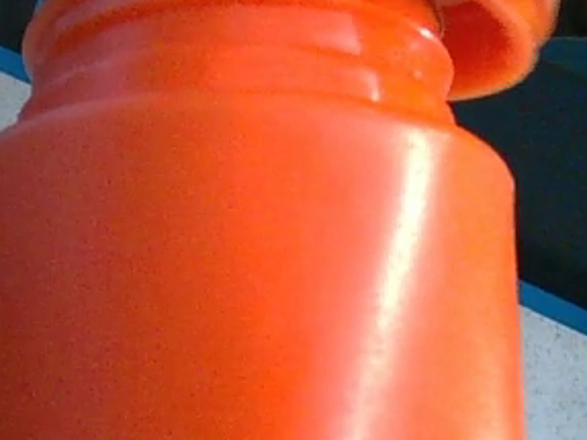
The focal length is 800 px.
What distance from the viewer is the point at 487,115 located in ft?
2.14

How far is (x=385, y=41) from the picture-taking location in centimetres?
6.4

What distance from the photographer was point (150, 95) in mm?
56

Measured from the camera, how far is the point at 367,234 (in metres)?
0.06

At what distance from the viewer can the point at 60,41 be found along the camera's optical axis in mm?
65

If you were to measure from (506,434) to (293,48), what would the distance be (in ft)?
0.11

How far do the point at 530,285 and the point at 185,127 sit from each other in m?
0.68

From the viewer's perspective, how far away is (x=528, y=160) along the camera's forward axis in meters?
0.66

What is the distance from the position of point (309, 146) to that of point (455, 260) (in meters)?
0.01

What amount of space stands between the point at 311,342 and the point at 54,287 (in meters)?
0.02

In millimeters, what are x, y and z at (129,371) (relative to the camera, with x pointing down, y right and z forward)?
(10, -11, 51)

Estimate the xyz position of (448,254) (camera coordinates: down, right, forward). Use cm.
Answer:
(0.3, 1.1, 6.0)

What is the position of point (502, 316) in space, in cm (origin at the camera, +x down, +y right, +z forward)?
(0.8, 1.6, 6.5)

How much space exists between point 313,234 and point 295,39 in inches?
0.61

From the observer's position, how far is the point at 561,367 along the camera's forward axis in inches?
23.62

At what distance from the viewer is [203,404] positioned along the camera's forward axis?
51 millimetres

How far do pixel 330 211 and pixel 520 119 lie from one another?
2.035 feet

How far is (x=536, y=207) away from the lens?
2.200 ft
